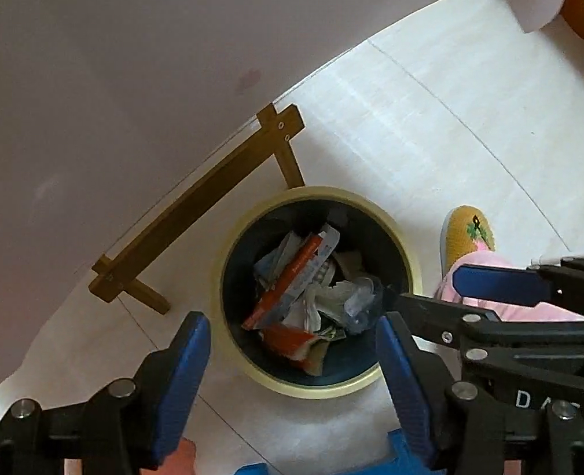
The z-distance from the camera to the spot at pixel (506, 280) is 6in.
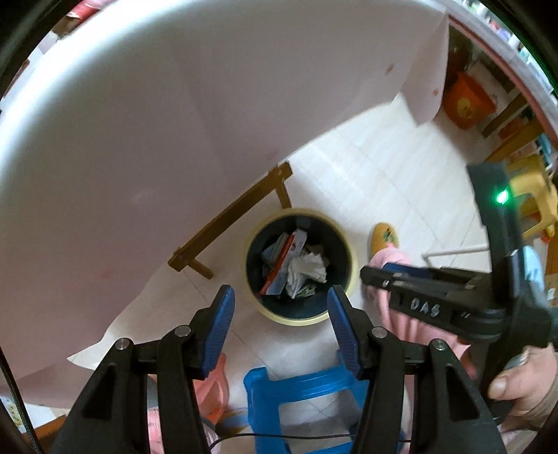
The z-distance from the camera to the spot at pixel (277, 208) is 28in.
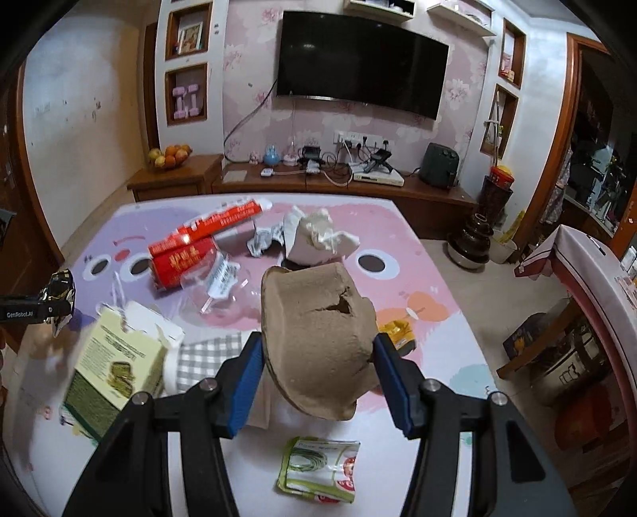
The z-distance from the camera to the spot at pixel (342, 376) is 4in.
